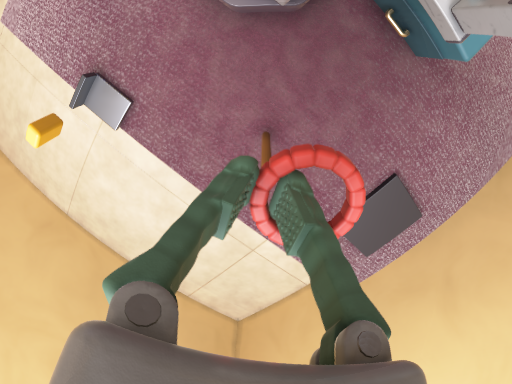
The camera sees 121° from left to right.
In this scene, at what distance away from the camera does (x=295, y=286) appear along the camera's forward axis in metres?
1.734

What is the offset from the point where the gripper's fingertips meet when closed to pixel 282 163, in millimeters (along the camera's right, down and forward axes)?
(8, -10, -18)

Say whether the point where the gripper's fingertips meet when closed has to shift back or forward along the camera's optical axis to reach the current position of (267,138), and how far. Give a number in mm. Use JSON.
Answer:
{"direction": "forward", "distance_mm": 236}

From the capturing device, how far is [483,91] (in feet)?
1.045

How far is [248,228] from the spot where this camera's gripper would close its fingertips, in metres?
1.328

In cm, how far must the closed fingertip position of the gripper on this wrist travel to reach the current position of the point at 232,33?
30.5

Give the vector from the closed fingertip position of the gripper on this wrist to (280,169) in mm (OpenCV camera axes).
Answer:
(7, -7, -16)

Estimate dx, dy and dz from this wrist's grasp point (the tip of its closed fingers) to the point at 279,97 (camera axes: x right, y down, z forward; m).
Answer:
(0.033, -0.148, 0.236)

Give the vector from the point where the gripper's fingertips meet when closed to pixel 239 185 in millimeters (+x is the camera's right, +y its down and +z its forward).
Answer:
(-12, 1, -28)

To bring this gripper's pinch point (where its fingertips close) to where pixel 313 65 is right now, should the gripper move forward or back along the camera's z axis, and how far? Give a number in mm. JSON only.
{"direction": "forward", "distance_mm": 205}

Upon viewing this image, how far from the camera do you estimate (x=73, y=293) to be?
1.172 m

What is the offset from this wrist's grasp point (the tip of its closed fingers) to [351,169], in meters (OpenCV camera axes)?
(0.044, -0.007, -0.018)

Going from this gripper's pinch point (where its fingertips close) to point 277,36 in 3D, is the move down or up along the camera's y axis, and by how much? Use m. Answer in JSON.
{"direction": "up", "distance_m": 0.234}

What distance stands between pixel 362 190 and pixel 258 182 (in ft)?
0.187

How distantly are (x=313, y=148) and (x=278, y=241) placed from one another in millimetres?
60

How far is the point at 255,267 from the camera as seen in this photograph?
64.08 inches

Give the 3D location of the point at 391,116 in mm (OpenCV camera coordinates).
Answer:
(242, -135, 374)

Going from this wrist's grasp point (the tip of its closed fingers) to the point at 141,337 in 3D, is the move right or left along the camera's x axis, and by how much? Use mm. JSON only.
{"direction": "left", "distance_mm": 27}

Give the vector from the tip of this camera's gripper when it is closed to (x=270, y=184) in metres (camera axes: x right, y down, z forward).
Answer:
(0.003, 0.000, -0.012)

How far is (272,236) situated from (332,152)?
60mm
